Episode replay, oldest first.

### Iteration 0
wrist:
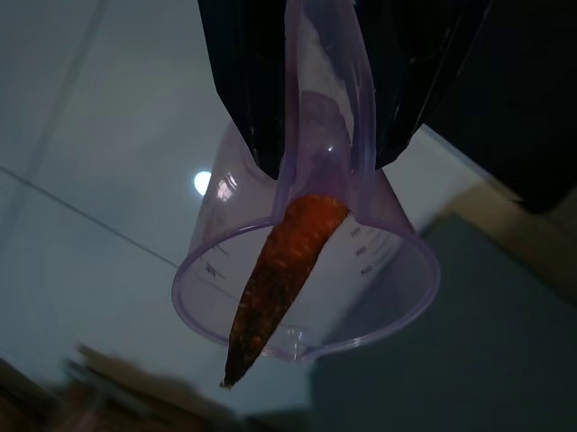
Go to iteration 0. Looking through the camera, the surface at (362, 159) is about 0.08 metres away.

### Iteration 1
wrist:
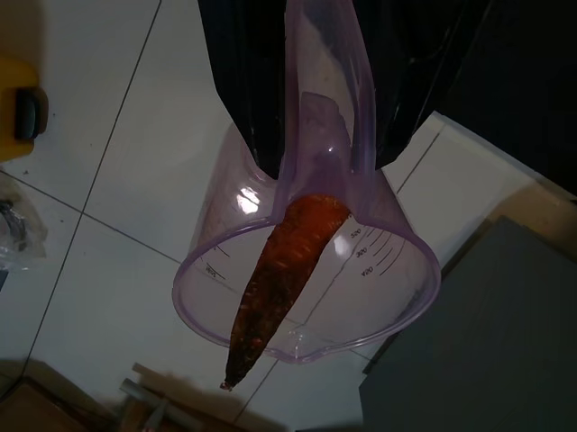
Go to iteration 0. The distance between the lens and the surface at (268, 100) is 0.07 metres.
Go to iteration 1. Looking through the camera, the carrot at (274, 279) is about 0.10 metres away.
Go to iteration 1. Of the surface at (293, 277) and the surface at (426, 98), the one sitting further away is the surface at (293, 277).
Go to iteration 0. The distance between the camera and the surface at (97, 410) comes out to 0.59 metres.
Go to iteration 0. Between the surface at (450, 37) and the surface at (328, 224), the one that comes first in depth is the surface at (450, 37).
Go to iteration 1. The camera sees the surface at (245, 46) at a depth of 0.06 metres.
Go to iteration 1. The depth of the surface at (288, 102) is 0.08 metres.
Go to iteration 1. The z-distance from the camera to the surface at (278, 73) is 0.07 metres.
